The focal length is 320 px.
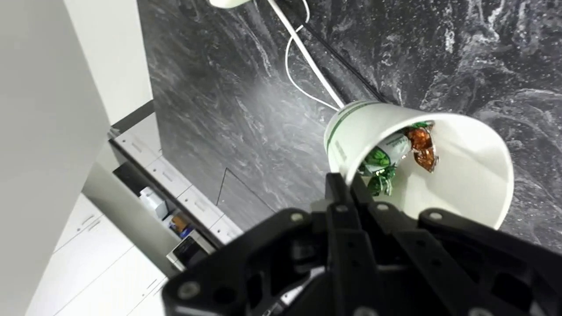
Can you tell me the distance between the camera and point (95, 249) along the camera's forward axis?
3098 millimetres

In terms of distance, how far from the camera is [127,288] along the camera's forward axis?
2.972 m

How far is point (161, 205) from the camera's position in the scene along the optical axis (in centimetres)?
352.1

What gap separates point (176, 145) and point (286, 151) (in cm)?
68.4

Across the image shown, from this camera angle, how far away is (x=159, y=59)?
0.919 m

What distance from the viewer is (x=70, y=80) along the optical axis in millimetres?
763

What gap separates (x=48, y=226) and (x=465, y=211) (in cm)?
87.5

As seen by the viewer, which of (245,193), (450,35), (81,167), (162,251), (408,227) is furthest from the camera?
(162,251)

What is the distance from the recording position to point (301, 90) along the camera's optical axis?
0.614 meters

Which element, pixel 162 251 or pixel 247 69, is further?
pixel 162 251

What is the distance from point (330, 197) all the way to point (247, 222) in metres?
1.241

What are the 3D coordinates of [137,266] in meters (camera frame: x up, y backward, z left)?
(-1.032, -3.078, 1.400)

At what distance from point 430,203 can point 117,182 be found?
13.067 feet

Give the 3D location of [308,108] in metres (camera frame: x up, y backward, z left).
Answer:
(0.099, -0.633, -0.049)

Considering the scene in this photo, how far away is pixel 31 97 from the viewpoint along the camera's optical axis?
0.631m

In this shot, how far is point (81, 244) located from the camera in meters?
3.099

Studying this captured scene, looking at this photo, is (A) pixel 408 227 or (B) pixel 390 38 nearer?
(A) pixel 408 227

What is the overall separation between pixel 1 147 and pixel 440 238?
716 mm

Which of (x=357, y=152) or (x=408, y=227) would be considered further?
(x=357, y=152)

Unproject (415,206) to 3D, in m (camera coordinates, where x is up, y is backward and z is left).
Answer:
(-0.032, -0.217, -0.088)

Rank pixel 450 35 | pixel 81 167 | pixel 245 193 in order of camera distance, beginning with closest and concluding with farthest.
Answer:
pixel 450 35
pixel 81 167
pixel 245 193

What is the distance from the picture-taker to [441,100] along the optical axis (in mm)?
441

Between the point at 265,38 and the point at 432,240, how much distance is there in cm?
55.2
